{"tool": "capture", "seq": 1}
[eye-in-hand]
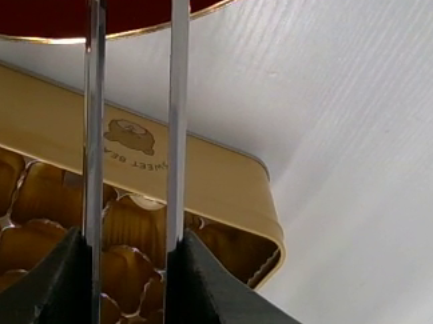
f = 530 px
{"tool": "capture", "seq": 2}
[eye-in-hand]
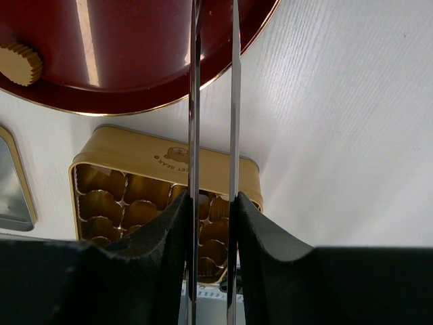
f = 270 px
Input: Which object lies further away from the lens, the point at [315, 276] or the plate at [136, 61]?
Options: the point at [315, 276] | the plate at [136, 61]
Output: the plate at [136, 61]
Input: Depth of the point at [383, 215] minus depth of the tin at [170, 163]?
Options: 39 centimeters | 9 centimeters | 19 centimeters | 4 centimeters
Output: 9 centimeters
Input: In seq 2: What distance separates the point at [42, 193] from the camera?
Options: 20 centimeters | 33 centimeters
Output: 33 centimeters
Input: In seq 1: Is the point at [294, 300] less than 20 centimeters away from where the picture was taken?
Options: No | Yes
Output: No
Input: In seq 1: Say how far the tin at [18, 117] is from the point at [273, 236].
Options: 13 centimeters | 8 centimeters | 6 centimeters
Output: 13 centimeters
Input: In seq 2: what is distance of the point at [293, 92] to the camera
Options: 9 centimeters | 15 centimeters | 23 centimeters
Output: 23 centimeters
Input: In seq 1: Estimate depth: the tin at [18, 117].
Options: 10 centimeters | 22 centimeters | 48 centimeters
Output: 22 centimeters
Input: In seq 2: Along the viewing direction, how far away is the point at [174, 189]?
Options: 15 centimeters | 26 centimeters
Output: 26 centimeters
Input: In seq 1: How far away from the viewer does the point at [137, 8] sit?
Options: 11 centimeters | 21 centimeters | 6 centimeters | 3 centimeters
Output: 21 centimeters
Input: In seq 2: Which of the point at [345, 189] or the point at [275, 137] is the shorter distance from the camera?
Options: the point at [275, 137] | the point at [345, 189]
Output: the point at [275, 137]
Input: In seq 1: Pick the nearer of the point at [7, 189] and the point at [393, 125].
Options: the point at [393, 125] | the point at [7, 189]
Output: the point at [7, 189]
